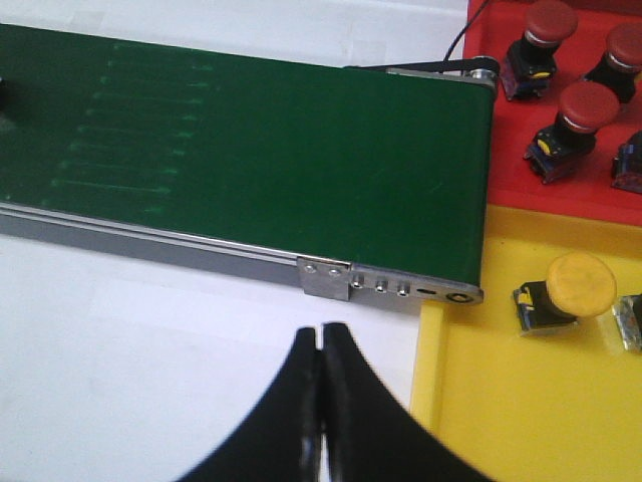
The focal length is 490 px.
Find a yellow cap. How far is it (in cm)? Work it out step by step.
Location: (580, 283)
Opposite edges: (581, 252), (581, 316)
Size in the image = 316 - 252 = 64 px
Real size ≈ 3.7 cm
Distance = focal length * real size / size in the image = 490 * 3.7 / 64 = 28.3 cm
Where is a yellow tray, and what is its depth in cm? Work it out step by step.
Location: (529, 407)
Opposite edges: (418, 343), (622, 343)
Size in the image = 622 - 418 = 204 px
Real size ≈ 14.4 cm
Distance = focal length * real size / size in the image = 490 * 14.4 / 204 = 34.6 cm
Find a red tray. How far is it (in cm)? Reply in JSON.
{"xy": [585, 195], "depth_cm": 38.5}
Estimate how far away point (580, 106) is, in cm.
32.9
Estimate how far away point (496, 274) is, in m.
0.365
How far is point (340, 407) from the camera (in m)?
0.079
